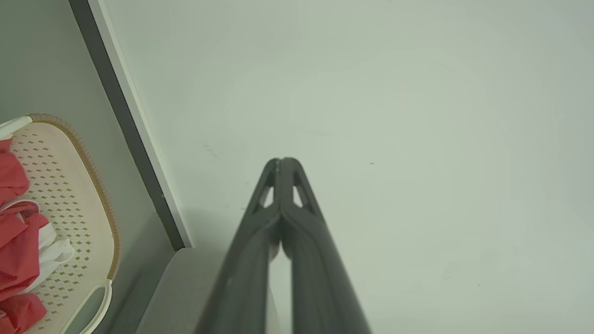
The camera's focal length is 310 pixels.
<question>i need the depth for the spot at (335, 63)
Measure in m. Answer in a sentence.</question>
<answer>The estimated depth of the spot at (335, 63) from the camera is 0.60 metres.</answer>
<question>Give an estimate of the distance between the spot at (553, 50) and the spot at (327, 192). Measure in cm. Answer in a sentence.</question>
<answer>The 3D distance between the spot at (553, 50) and the spot at (327, 192) comes to 51 centimetres.</answer>
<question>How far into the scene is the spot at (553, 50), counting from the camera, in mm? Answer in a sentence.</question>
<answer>From where the picture was taken, the spot at (553, 50) is about 557 millimetres away.</answer>
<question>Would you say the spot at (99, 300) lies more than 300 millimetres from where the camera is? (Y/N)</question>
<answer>Y</answer>
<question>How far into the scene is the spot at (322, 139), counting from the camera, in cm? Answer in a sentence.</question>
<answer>The spot at (322, 139) has a depth from the camera of 68 centimetres.</answer>
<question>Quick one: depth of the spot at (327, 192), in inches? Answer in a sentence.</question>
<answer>From the viewpoint of this photo, the spot at (327, 192) is 30 inches away.</answer>
